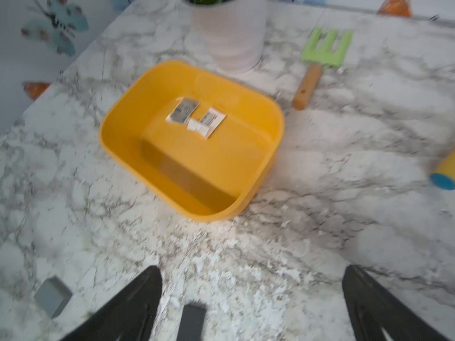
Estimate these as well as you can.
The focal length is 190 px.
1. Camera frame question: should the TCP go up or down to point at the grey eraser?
down
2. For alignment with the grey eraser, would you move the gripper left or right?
left
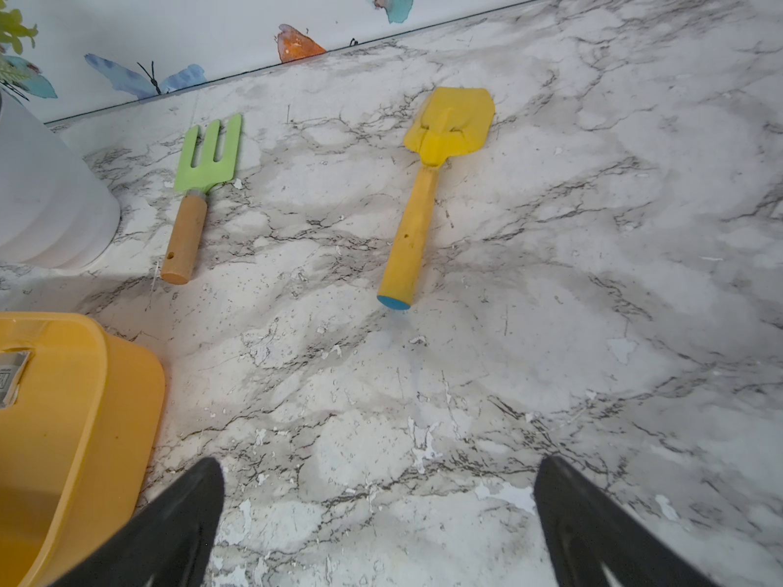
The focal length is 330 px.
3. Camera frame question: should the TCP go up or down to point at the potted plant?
up
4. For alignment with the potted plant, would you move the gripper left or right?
left
